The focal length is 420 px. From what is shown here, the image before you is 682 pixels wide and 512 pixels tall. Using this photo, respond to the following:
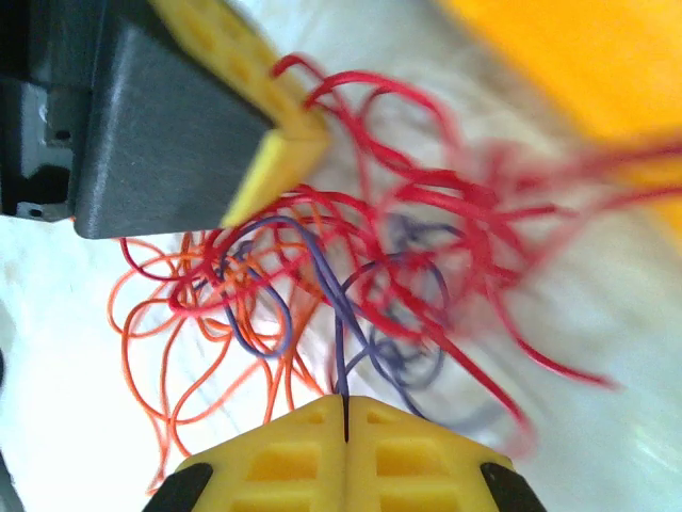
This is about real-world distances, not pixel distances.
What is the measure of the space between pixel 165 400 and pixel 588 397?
15.1 cm

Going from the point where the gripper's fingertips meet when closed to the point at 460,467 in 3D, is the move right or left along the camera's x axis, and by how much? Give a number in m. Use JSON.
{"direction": "right", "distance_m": 0.017}

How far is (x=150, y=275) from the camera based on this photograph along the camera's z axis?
166 mm

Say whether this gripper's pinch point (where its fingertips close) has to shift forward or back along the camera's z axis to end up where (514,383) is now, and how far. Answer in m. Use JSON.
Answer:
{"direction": "forward", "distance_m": 0.025}

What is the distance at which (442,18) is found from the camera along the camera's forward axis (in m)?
0.138

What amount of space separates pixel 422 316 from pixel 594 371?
1.86 inches

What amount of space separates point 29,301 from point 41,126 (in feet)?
0.559

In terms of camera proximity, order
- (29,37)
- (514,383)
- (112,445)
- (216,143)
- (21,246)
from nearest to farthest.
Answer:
(29,37)
(216,143)
(514,383)
(112,445)
(21,246)

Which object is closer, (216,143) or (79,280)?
(216,143)

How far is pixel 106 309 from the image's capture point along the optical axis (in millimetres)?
188

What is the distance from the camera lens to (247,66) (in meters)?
0.099

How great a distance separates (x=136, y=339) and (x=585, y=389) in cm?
16.8

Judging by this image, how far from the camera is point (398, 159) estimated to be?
13.4 cm

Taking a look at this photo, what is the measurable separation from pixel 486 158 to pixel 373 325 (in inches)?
2.46

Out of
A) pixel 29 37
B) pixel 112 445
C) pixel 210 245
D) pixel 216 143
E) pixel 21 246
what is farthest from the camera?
pixel 21 246

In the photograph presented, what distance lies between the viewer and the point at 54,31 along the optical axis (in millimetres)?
70

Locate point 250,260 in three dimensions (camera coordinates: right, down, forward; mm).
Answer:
(-32, 0, 150)

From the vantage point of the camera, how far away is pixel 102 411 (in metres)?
0.183

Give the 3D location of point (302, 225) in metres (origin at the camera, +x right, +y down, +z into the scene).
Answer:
(-0.013, -0.012, 0.140)

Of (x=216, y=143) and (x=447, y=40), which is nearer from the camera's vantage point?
(x=216, y=143)

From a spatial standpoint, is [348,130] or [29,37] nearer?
[29,37]

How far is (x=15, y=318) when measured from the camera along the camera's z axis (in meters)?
0.215

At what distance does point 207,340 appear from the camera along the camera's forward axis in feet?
0.538

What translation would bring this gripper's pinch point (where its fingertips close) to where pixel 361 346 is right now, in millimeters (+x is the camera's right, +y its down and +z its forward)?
(6, -8, 43)

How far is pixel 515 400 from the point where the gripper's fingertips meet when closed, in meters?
0.055

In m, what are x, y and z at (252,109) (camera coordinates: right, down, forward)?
(-0.019, -0.032, 0.088)

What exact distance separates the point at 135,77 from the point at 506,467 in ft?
0.295
